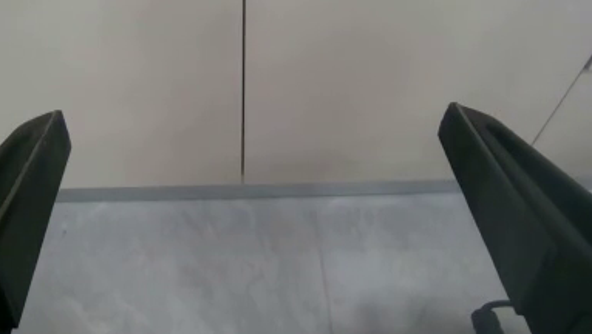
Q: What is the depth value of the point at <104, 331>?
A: 66.6 cm
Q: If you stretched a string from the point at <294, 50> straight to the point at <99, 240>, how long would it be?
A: 42.4 cm
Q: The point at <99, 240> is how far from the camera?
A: 74.0 cm
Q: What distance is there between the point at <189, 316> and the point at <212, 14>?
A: 41.8 cm
